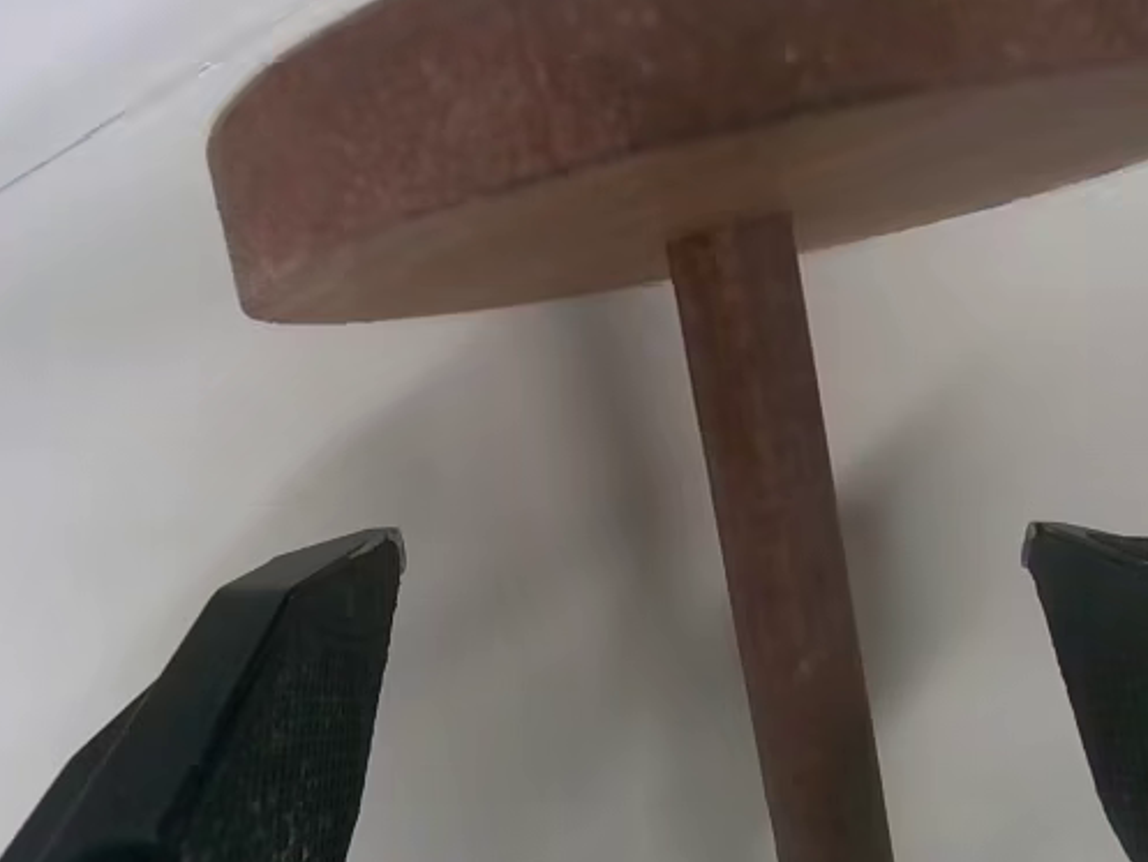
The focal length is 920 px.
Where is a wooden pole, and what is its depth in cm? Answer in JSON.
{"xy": [738, 273], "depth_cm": 8.9}
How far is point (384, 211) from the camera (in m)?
0.07
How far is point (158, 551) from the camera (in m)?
0.13
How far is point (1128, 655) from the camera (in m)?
0.08
